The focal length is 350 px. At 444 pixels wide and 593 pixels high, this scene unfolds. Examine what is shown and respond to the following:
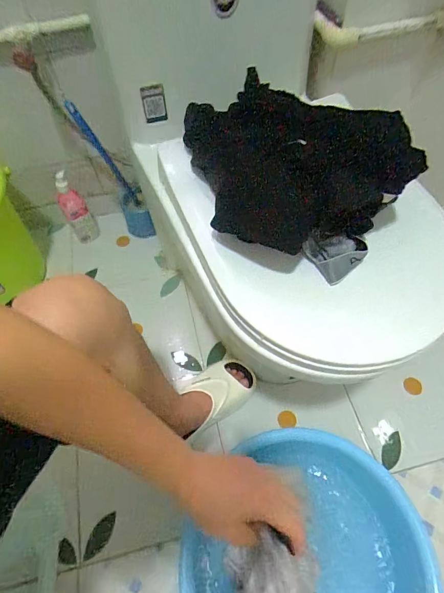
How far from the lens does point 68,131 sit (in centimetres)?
81.5

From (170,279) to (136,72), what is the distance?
491 mm

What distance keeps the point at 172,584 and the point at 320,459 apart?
0.346 metres

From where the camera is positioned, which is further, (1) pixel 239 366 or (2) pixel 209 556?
(1) pixel 239 366

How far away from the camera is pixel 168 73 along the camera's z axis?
0.726 meters

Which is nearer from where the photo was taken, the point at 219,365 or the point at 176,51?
the point at 176,51

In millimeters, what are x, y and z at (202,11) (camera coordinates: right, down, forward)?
(-26, -393, 477)

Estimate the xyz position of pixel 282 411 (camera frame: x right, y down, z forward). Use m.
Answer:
(0.136, 0.258, 0.772)

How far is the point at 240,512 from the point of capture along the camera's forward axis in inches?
13.09

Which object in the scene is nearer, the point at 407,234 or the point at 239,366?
the point at 407,234

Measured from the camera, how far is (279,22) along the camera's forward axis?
24.38 inches

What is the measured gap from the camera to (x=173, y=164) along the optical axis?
1.819 ft

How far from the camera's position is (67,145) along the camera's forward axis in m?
0.864

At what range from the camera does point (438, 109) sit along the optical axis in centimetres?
69.3

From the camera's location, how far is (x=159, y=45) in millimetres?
609

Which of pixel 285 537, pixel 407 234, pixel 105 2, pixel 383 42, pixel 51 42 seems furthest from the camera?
pixel 51 42

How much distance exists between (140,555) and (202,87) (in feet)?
3.153

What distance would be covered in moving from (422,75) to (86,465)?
39.54 inches

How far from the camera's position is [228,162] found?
490 millimetres

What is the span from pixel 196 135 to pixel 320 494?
0.651 m

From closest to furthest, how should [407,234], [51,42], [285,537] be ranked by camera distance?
1. [285,537]
2. [407,234]
3. [51,42]

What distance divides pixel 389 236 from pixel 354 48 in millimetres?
351

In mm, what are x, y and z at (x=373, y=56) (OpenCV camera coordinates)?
(263, -418, 602)
